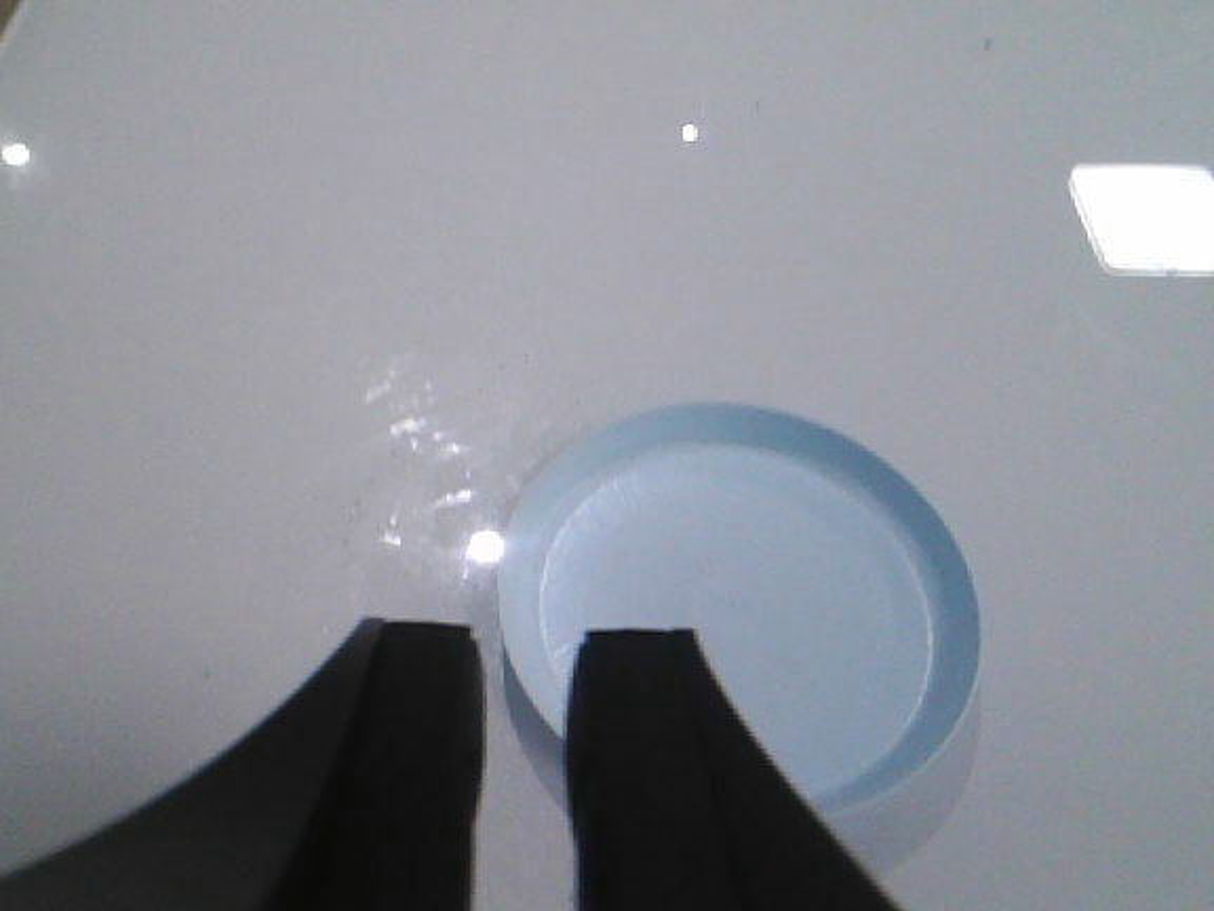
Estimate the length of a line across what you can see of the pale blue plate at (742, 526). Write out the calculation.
Real size ≈ 19.1 cm
Edge pixels: (508, 527), (976, 660)
Size in the image = √((976 - 508)² + (660 - 527)²) = 487 px
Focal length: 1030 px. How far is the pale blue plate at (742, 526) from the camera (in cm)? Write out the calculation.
Distance from the camera = focal length × real size / size in the image = 1030 × 19.1 / 487 = 40.4 cm
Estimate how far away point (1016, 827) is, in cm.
36.6
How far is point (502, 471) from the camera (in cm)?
45.7
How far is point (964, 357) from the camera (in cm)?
49.4
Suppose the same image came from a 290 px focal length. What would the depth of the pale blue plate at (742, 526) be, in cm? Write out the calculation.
Distance from the camera = focal length × real size / size in the image = 290 × 19.1 / 487 = 11.4 cm
